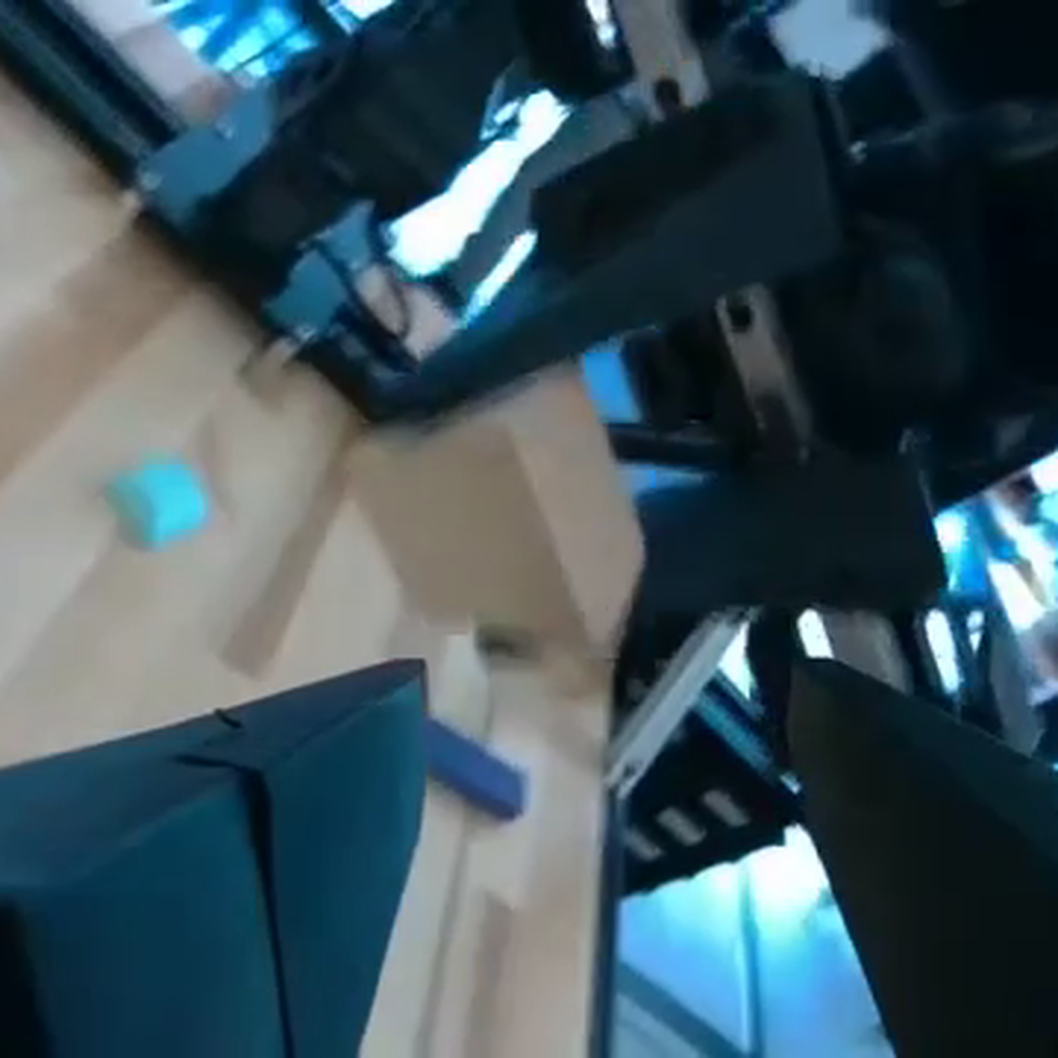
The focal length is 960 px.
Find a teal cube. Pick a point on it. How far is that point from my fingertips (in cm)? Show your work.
Where the fingertips would meet: pixel (611, 705), depth: about 11.0 cm
Teal cube: pixel (157, 495), depth: about 40.8 cm
Forward = object depth - fingertip depth = 40.8 - 11.0 = 29.8 cm
Right of the fingertips: about -16.7 cm
Down from the fingertips: about -3.8 cm
Total distance = sqrt(forward^2 + right^2 + down^2) = sqrt(29.8^2 + (-16.7)^2 + (-3.8)^2) = 34.4 cm
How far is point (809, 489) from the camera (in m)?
0.167
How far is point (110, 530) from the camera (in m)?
0.392
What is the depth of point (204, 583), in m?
0.419
